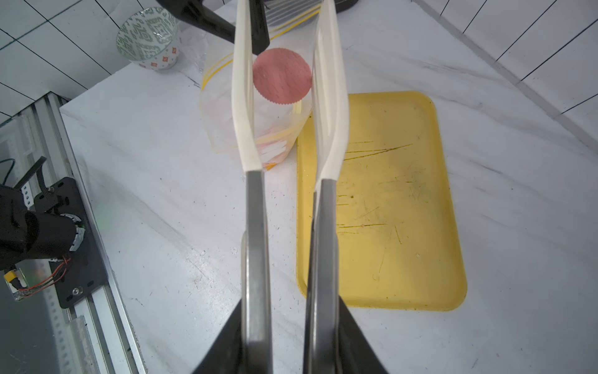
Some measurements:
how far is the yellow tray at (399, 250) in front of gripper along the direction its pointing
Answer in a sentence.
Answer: In the pointing direction, the distance still to close between the jaws and the yellow tray at (399, 250) is 16.6cm.
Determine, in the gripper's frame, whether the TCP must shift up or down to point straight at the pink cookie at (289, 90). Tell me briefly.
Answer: The gripper should go up.
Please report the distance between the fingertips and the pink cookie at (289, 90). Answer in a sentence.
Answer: Measured at the fingertips, my distance to the pink cookie at (289, 90) is 11.3cm.
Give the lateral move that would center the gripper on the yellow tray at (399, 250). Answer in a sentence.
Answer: For the fingers to line up with the yellow tray at (399, 250), the hand should shift 15.3cm right.
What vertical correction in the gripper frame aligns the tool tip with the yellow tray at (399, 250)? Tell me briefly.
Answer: It's 11.8cm down.
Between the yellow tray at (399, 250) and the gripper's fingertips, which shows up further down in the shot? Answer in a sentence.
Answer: In the shot, the gripper's fingertips appear further down.
